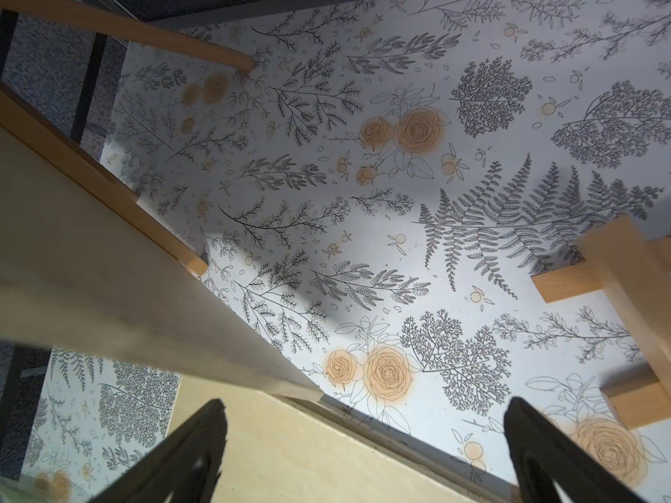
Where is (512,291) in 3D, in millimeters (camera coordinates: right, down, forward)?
(131, 28, 195)

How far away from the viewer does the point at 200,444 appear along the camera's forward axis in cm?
8.6

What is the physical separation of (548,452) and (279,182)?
0.283 m

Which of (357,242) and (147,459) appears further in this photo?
(357,242)

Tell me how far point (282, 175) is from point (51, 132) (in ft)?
0.541

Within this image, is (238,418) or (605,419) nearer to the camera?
(605,419)

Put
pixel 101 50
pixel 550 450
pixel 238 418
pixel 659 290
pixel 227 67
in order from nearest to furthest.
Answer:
pixel 550 450, pixel 659 290, pixel 238 418, pixel 227 67, pixel 101 50

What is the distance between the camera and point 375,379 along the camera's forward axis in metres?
0.230

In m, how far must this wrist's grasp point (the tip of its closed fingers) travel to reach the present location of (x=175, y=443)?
0.055

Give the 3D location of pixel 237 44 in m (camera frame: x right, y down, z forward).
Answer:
(-0.117, -0.235, 0.359)

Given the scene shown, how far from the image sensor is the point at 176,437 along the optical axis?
0.266 feet

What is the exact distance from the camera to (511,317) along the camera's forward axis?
0.634ft

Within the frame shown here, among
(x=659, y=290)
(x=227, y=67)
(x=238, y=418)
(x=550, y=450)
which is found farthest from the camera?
(x=227, y=67)

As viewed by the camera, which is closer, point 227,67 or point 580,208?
point 580,208

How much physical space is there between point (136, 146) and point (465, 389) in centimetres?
48.3

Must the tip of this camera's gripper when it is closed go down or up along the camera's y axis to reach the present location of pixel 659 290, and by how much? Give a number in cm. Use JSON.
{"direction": "up", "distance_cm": 3.3}

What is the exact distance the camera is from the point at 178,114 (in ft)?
1.269

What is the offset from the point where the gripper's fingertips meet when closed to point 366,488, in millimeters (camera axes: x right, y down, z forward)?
(14, 112, 111)

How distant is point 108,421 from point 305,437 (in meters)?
0.277

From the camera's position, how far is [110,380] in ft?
1.208

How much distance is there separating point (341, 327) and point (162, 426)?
234 mm

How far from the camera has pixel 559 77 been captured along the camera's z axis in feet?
0.657

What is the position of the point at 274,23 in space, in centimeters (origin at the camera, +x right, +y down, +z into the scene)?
(-6.9, -24.6, 33.7)

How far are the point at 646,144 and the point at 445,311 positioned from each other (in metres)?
0.173

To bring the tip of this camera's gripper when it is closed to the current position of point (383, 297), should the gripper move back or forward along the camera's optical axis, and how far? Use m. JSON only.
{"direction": "forward", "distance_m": 0.142}

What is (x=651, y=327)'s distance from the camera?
0.126 metres

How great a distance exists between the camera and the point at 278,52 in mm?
328
